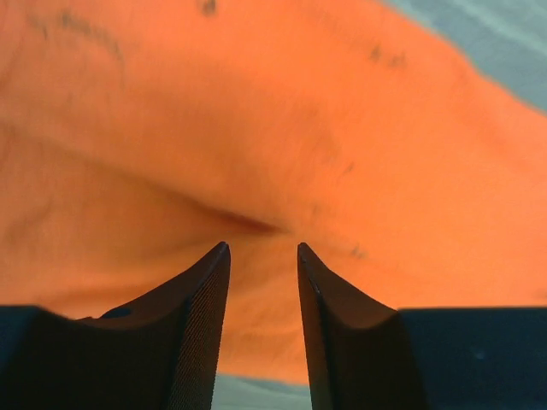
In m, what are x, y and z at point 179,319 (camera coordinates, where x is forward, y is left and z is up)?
(0.075, 0.022, -0.025)

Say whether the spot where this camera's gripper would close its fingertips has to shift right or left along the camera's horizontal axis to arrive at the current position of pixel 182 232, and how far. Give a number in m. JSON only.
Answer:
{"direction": "left", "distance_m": 0.035}

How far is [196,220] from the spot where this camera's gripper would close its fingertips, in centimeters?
3.2

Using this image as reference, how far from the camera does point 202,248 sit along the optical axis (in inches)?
6.12

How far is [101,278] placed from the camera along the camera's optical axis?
141 mm

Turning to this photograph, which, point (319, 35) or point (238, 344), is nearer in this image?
point (319, 35)

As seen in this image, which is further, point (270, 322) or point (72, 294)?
point (270, 322)

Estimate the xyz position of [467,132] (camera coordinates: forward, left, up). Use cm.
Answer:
(18.7, -10.8, 4.3)

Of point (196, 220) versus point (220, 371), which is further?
point (220, 371)

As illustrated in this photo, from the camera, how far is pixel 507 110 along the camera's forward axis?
19.2 centimetres

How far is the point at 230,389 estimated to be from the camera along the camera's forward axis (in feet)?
0.646

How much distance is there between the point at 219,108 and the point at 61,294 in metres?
0.102

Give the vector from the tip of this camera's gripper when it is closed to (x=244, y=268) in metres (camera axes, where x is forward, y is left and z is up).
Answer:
(0.015, 0.009, -0.010)

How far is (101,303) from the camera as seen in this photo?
145mm

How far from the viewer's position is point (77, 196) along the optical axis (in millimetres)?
131

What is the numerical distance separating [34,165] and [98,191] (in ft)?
0.077

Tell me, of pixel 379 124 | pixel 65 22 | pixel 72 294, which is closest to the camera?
pixel 65 22

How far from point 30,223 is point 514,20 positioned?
0.834ft

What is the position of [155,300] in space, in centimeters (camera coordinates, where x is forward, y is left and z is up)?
(8.4, 3.0, -2.3)

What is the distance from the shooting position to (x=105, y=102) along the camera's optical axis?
12.5 centimetres

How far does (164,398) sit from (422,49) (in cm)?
18.3

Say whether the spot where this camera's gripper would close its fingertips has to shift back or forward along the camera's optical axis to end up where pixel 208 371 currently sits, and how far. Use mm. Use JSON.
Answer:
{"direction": "back", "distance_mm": 44}

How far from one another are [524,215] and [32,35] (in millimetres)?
279

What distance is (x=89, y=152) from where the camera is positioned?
0.128 meters

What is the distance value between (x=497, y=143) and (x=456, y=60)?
56 millimetres

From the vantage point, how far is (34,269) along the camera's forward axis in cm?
13.3

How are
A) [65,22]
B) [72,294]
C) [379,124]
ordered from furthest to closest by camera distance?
1. [379,124]
2. [72,294]
3. [65,22]
